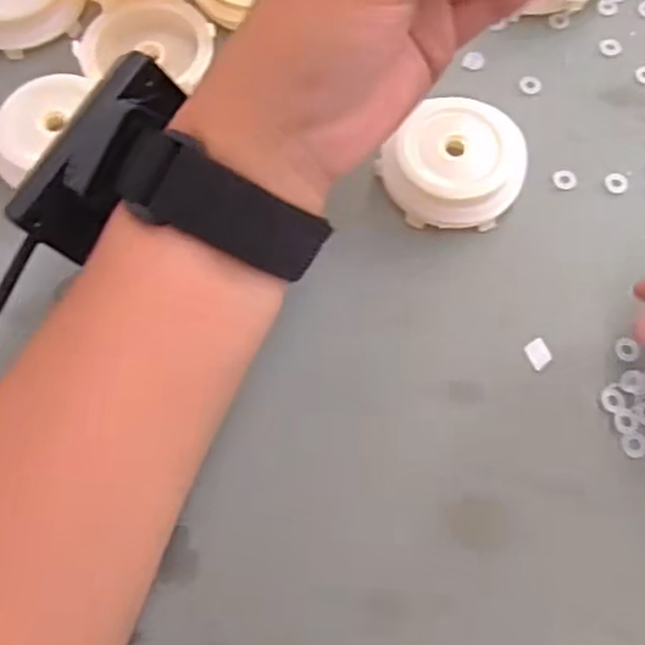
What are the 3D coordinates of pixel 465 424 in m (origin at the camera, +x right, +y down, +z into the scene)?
(0.053, 0.037, 0.279)

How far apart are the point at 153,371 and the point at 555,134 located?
0.207m

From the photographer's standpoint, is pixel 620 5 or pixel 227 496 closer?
pixel 227 496

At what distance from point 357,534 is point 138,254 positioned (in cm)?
12.4

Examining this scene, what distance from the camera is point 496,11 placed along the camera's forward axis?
9.41 inches

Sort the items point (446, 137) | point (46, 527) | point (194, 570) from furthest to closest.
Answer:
point (446, 137)
point (194, 570)
point (46, 527)

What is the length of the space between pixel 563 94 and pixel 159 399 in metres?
0.228

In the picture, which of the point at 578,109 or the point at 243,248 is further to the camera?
the point at 578,109

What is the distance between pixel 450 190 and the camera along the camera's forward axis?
0.296 meters

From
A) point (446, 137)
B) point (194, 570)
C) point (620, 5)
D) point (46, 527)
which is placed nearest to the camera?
point (46, 527)

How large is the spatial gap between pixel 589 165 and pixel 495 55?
0.227 feet

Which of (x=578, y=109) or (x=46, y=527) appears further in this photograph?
(x=578, y=109)

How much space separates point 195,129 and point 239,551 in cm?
14.6

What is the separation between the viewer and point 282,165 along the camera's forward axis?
0.221m

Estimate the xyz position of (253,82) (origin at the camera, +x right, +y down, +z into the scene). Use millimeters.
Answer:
(-20, -69, 208)

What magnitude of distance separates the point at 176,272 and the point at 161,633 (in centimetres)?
12.6

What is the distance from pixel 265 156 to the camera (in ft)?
0.709

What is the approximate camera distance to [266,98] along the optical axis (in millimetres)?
206

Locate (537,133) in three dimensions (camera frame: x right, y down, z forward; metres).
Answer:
(0.095, -0.083, 0.320)

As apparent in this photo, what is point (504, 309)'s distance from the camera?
0.963ft

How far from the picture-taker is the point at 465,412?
280 millimetres

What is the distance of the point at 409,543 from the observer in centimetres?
26.5

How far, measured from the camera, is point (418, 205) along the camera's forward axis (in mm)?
298
